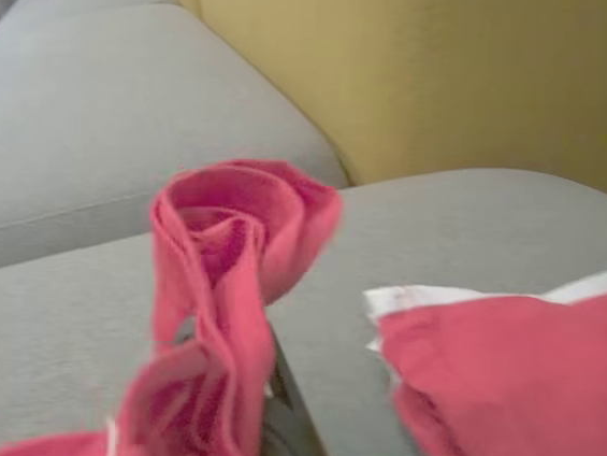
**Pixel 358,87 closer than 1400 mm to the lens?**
Yes.

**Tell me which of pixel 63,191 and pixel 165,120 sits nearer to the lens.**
Pixel 63,191.

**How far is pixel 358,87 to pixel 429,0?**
115 mm.

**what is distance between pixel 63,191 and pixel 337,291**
335 mm.

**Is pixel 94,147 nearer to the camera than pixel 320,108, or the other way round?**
Pixel 94,147.

